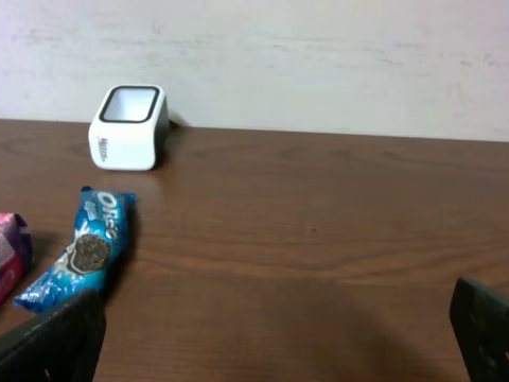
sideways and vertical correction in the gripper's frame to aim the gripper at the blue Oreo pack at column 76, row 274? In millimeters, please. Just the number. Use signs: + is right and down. -154, 102
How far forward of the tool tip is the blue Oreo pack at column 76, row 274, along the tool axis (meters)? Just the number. 0.145
